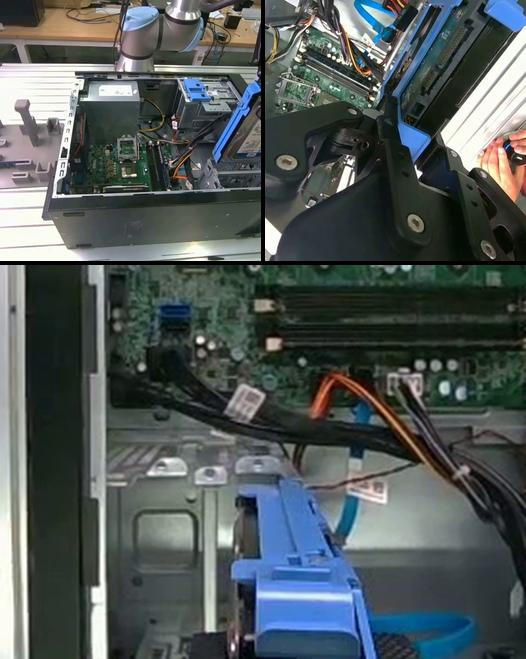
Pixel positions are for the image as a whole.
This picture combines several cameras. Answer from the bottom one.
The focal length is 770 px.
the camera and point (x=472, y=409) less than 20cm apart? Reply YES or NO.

NO

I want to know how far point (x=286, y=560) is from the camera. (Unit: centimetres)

Roughly 16.7cm from the viewpoint.

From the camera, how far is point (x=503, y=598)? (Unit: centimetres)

It's roughly 46.1cm from the lens.

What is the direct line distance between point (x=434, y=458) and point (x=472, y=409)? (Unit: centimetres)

Best guess: 7.2cm.

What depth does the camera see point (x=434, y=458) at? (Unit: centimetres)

Estimated at 37.6cm.

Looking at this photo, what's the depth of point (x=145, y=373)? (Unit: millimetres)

Looks like 409mm.

